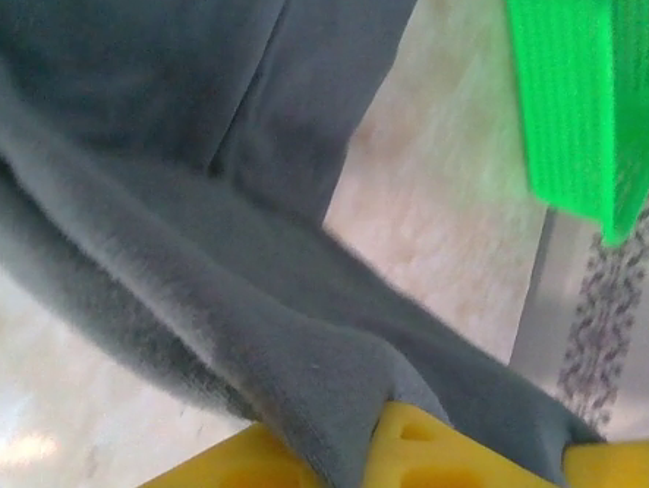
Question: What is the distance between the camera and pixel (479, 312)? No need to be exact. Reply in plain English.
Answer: Maybe 0.58 meters.

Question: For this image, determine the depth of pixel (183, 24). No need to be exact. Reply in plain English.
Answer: 0.26 meters.

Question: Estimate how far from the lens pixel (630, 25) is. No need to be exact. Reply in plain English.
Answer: I'd estimate 0.63 meters.

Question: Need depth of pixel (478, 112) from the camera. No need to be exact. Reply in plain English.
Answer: I'd say 0.50 meters.

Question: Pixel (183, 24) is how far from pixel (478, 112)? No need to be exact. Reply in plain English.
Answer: It comes to 0.31 meters.

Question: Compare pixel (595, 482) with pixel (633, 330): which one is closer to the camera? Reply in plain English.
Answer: Pixel (595, 482) is nearer.

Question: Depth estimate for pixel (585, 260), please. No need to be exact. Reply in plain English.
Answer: That's 0.73 meters.

